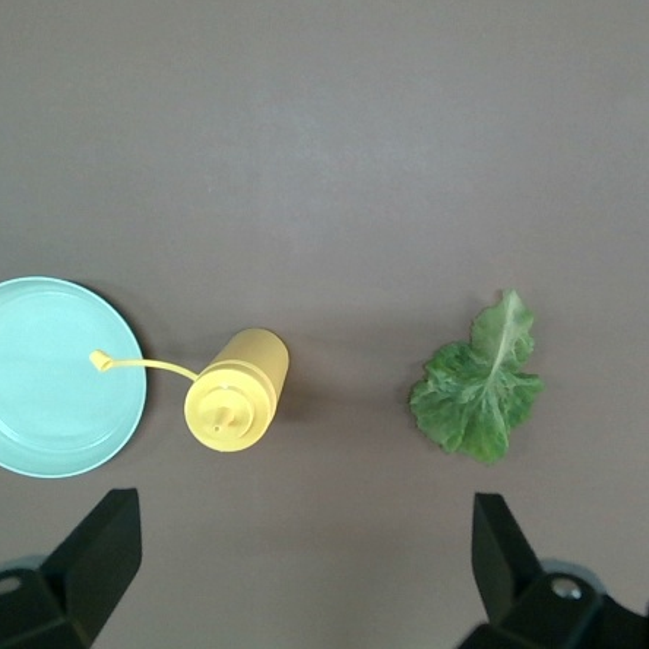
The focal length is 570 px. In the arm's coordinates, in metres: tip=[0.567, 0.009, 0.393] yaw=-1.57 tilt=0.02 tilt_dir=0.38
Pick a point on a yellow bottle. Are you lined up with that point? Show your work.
Yellow bottle: at (231, 401)
Spot straight below the gripper: (338, 322)
Offset right in the picture ~ -0.072 m
Offset up in the picture ~ -0.032 m
Picture right, in the arm's axes = (cos(yaw), sin(yaw)) = (cos(-1.57), sin(-1.57)) = (0.001, -1.000)
Picture up, in the arm's axes = (-sin(yaw), cos(yaw)) = (1.000, 0.001)
Move = offset right * picture right + offset up * picture up = -0.072 * (0.001, -1.000) + (-0.032) * (1.000, 0.001) = (-0.032, 0.072) m
Target = tip + move = (0.567, 0.009) + (-0.032, 0.072) = (0.535, 0.081) m
Length of the move = sqrt((-0.032)**2 + 0.072**2) = 0.079 m
Lined up (within 0.02 m)? 0.079 >= 0.02, so no
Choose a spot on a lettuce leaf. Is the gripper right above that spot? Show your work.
Lettuce leaf: at (471, 396)
Spot straight below the gripper: (338, 322)
Offset right in the picture ~ 0.128 m
Offset up in the picture ~ -0.072 m
Picture right, in the arm's axes = (cos(yaw), sin(yaw)) = (cos(-1.57), sin(-1.57)) = (0.001, -1.000)
Picture up, in the arm's axes = (-sin(yaw), cos(yaw)) = (1.000, 0.001)
Move = offset right * picture right + offset up * picture up = 0.128 * (0.001, -1.000) + (-0.072) * (1.000, 0.001) = (-0.072, -0.128) m
Target = tip + move = (0.567, 0.009) + (-0.072, -0.128) = (0.495, -0.119) m
Length of the move = sqrt((-0.072)**2 + (-0.128)**2) = 0.147 m
Lined up (within 0.02 m)? 0.147 >= 0.02, so no
